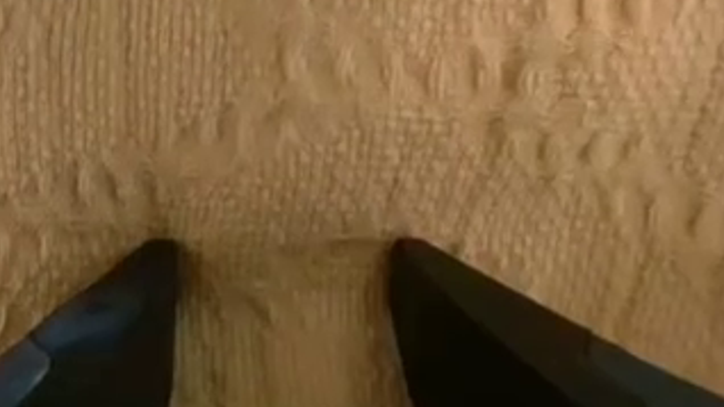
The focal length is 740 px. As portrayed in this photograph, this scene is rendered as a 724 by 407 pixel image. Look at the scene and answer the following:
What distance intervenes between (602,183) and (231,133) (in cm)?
5.3

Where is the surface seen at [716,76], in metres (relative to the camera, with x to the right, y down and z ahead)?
(0.049, -0.018, 0.113)

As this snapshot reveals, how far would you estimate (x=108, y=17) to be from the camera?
0.10m

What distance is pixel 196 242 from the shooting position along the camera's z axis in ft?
0.34

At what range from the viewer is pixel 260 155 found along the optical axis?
0.10 meters

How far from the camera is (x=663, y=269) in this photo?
0.370ft

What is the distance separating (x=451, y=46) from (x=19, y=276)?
7.0 centimetres

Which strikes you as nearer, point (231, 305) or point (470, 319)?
point (470, 319)

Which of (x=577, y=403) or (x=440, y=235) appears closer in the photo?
(x=577, y=403)

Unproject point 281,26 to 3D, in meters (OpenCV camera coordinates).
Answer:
(-0.012, -0.025, 0.103)

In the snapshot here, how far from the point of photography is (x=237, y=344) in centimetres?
10.8

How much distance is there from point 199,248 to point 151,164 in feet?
0.05

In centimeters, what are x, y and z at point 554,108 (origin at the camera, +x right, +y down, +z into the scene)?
(2.6, -1.4, 10.9)

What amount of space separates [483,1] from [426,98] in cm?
1.6

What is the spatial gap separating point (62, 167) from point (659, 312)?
0.09 meters

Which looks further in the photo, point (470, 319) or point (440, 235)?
point (440, 235)

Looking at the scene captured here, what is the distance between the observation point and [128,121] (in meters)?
0.10

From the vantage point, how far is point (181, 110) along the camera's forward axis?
4.04 inches

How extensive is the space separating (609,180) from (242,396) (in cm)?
6.0

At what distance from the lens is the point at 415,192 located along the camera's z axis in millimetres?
108

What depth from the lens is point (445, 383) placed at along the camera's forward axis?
0.293ft
